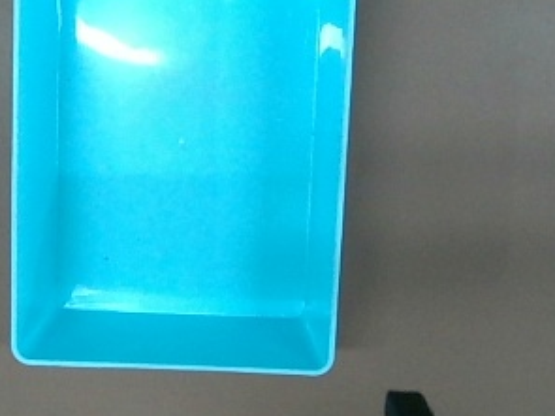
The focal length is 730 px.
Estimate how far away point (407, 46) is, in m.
0.615
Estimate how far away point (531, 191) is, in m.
0.628
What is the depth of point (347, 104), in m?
0.529
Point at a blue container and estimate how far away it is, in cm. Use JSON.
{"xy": [172, 149], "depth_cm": 62.5}
